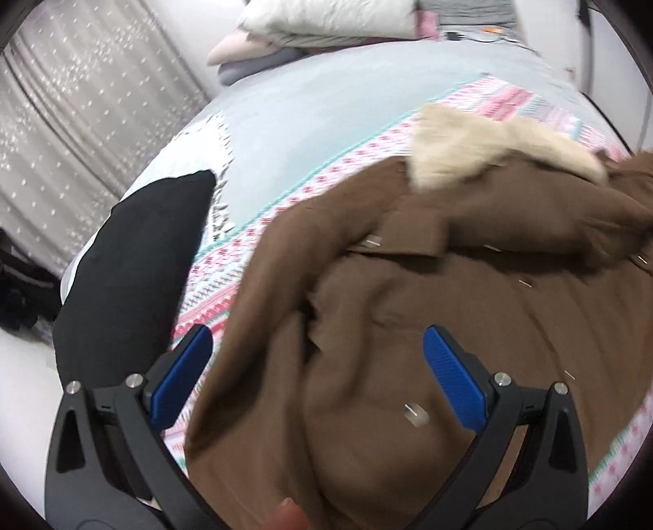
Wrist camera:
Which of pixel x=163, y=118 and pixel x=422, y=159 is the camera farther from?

Pixel x=163, y=118.

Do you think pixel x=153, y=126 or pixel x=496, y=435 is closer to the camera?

Pixel x=496, y=435.

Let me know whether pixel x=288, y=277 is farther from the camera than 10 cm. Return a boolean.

True

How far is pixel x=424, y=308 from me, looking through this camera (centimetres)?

About 18.8 cm.

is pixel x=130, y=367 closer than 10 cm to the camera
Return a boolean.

False

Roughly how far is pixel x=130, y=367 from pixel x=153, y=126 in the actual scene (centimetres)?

About 225.8 cm.

